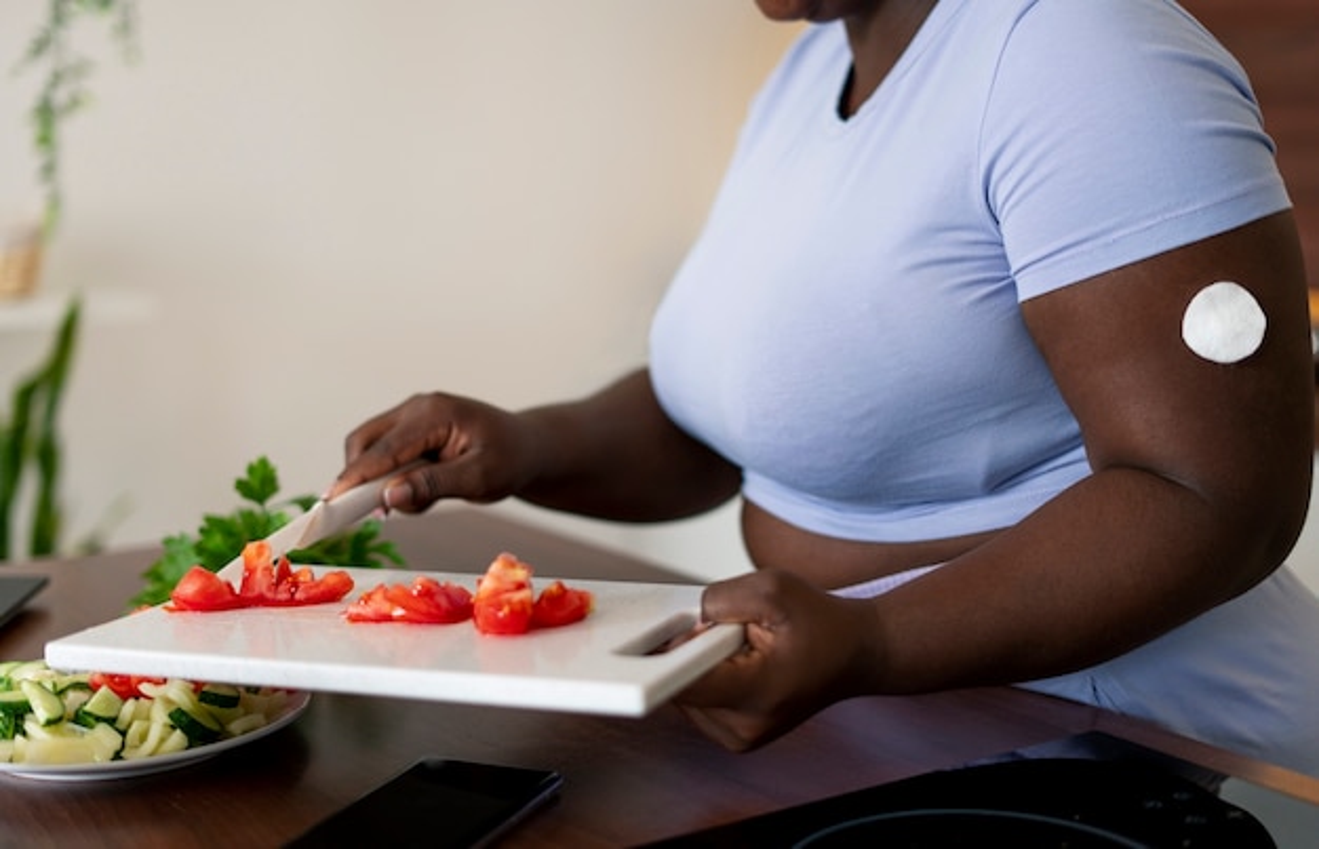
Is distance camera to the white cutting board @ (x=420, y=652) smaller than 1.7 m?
Yes.
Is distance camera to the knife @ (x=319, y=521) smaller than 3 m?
Yes.
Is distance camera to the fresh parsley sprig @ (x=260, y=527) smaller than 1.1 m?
No.
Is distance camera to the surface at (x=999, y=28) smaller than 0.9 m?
No.
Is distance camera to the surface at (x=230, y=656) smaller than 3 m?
Yes.
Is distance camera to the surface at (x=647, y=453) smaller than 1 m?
No.
